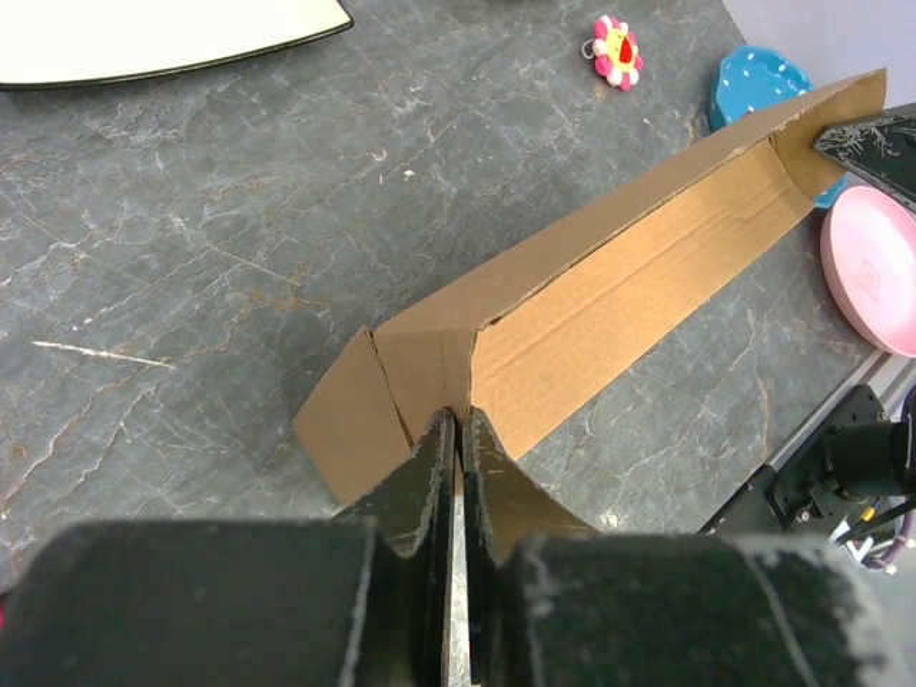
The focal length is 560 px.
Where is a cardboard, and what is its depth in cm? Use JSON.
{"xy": [536, 329], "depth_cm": 22.0}
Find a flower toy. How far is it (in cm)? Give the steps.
Position in the image: (619, 63)
Edges: (594, 26), (637, 79)
Apparent size = √((637 − 594)² + (79 − 26)²) = 68 px
Real size ≈ 6.4 cm
Distance from the camera = focal length × real size / apparent size = 560 × 6.4 / 68 = 52.7 cm
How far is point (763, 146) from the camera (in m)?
0.291
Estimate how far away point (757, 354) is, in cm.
52.4
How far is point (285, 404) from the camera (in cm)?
33.7
